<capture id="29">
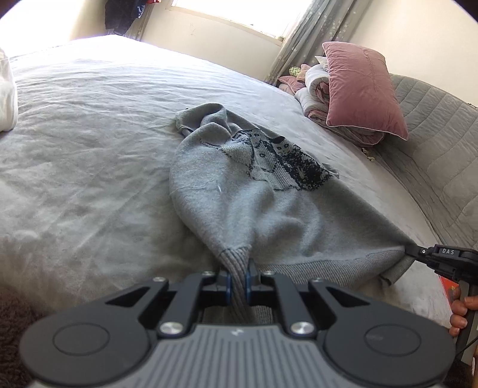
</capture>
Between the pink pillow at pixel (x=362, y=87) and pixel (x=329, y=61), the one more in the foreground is the pink pillow at pixel (x=362, y=87).
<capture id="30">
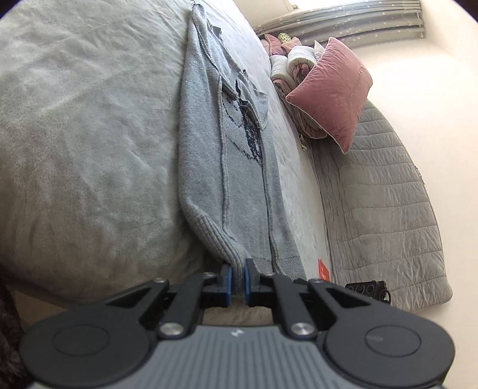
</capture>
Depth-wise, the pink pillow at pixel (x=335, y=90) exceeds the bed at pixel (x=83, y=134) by 78.9 centimeters.
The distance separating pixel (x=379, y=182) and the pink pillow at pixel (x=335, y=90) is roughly 54.6 centimeters.
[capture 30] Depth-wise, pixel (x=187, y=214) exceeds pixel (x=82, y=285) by 7.2 centimeters.
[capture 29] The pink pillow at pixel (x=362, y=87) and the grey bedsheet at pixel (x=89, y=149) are 106.6 centimeters apart.
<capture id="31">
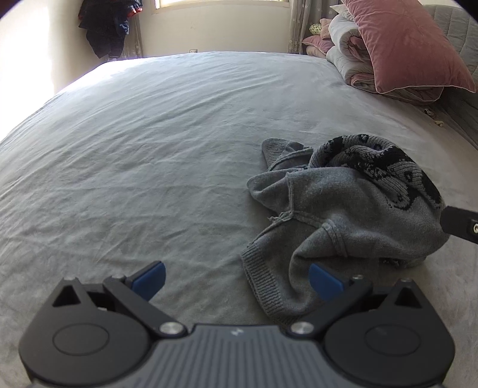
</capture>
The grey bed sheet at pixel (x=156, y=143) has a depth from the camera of 37.1 centimeters.
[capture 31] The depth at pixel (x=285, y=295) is 17.8 centimeters.
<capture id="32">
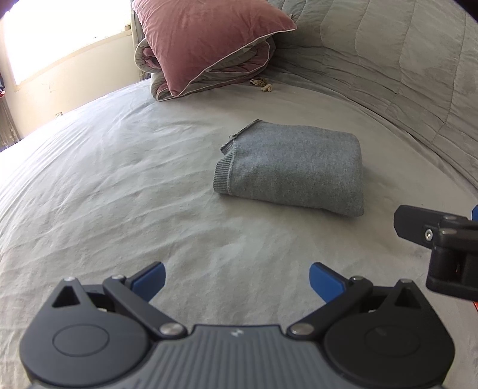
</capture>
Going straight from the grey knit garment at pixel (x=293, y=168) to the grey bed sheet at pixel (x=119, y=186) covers 29.1 centimeters.
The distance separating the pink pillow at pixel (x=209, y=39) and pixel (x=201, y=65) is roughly 8.3 centimeters.
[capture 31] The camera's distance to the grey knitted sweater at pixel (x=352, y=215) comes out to 18.2 centimeters.
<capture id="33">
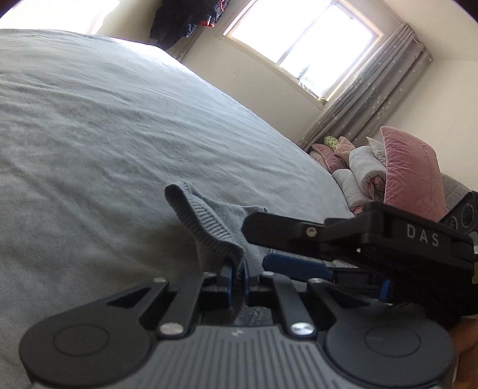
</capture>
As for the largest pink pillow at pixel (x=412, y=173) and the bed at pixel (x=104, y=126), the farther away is the largest pink pillow.
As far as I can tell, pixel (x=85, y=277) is 10.7 centimeters from the camera.
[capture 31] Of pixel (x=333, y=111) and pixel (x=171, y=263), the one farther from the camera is pixel (x=333, y=111).
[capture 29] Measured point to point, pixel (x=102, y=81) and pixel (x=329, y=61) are 108.9 centimeters apart.
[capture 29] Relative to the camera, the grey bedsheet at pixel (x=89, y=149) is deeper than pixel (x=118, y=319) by 17.9 centimeters.
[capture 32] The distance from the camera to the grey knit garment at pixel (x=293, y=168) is 25.9 centimeters.
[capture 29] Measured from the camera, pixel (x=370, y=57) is 82.1 centimeters away.
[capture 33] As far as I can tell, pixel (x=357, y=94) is 186.0 centimeters from the camera.
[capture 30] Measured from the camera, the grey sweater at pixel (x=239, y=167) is 31.7 centimeters away.
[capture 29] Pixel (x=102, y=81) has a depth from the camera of 42.1 centimeters.
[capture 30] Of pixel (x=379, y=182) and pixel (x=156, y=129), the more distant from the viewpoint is pixel (x=379, y=182).
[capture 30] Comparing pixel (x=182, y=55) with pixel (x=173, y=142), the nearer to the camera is pixel (x=173, y=142).
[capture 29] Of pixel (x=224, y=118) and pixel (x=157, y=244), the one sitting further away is pixel (x=224, y=118).
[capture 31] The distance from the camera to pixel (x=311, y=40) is 143.0 centimeters.
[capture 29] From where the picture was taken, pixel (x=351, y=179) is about 58.2 centimeters away.
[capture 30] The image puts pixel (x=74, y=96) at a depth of 10.0 centimeters.
